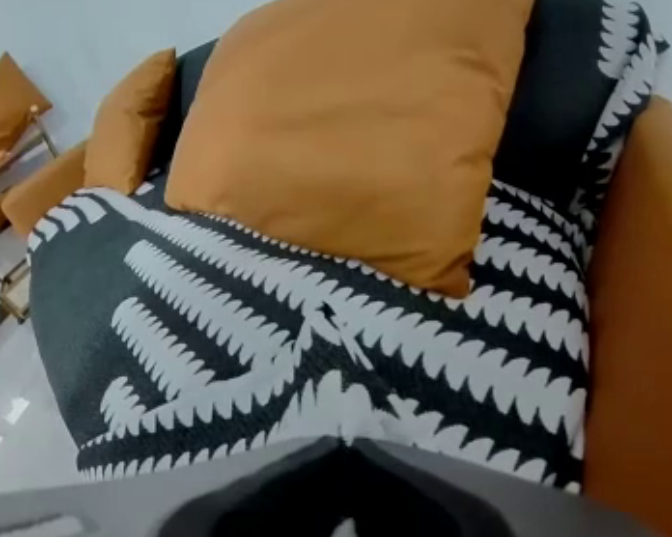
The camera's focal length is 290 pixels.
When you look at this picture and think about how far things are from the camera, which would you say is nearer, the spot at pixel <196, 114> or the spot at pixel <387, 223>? the spot at pixel <387, 223>
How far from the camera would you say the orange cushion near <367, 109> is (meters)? 0.266 m
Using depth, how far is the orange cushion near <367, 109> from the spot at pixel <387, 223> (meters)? 0.115 m
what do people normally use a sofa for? sitting or lounging on
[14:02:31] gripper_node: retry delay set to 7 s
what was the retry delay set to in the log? the retry delay was set to 7 s.
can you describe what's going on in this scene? an orange sofa or armchair is draped with a black and white patterned cover, and there are plain cushions resting on it. the wall behind is pale, the floor looks light and shiny, and part of the gripper shows along the bottom edge.
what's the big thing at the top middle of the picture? it's a large, plain orange cushion.
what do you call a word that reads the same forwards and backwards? a palindrome
